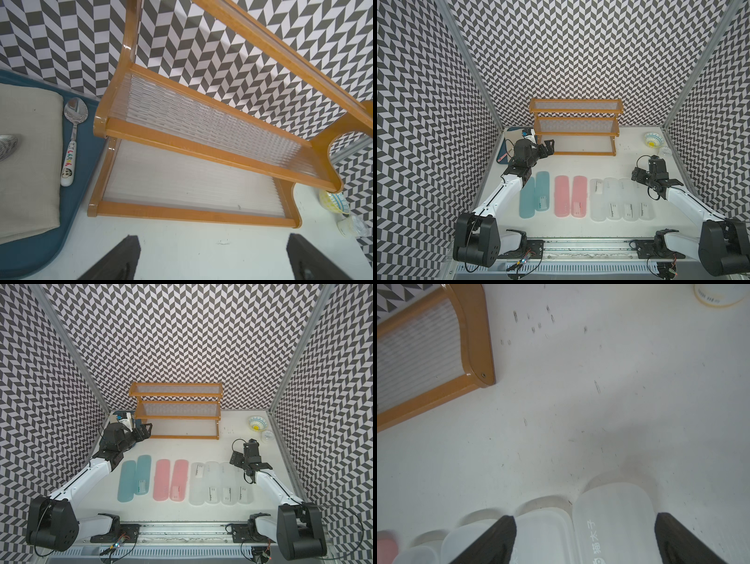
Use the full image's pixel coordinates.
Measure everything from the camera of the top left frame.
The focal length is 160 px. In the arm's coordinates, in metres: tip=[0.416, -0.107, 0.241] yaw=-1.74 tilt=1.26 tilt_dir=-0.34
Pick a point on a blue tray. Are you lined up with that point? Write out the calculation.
Blue tray: pixel (29, 254)
Spot straight below the gripper: (138, 279)
Offset right in the picture ~ -0.142 m
Offset up in the picture ~ 0.018 m
Picture right, in the arm's axes = (cos(yaw), sin(yaw)) = (cos(-1.74), sin(-1.74)) = (-0.168, -0.986)
Picture up, in the arm's axes = (-sin(yaw), cos(yaw)) = (0.986, -0.168)
Move = offset right * picture right + offset up * picture up = -0.142 * (-0.168, -0.986) + 0.018 * (0.986, -0.168) = (0.042, 0.137) m
Goal = tip + move = (0.416, -0.107) + (0.042, 0.137) = (0.458, 0.030) m
Distance to move = sqrt(0.042**2 + 0.137**2) = 0.143 m
Lined up (within 0.02 m)? 0.143 >= 0.02, so no
